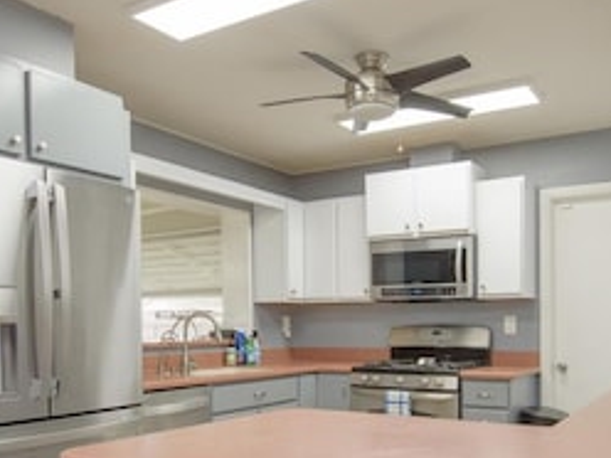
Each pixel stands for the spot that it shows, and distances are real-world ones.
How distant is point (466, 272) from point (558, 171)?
92 cm

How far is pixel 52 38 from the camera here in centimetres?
285

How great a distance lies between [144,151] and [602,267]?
3008 millimetres

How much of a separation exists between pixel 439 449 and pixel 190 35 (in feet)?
7.27

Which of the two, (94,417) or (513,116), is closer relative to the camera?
(94,417)

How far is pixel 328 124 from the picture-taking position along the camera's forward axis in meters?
4.14

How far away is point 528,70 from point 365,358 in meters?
2.54

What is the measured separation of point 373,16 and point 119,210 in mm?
1294

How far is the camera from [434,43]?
2992mm

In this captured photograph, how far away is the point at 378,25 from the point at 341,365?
2.61 meters

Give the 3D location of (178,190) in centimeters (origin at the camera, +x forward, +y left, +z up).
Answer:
(437, 81, 21)

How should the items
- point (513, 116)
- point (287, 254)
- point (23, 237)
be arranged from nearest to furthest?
point (23, 237) < point (513, 116) < point (287, 254)

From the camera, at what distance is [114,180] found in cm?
282

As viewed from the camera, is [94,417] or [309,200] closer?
[94,417]

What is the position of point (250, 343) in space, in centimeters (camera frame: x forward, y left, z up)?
(478, 40, -89)

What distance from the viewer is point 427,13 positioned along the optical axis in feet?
8.97

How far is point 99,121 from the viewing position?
2765 mm

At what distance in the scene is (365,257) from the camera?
15.7 ft

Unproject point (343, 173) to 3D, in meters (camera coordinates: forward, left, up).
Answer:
(5.22, -0.32, 0.40)

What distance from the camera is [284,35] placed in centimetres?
295

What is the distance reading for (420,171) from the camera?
14.7 ft

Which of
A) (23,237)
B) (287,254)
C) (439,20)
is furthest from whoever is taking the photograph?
(287,254)
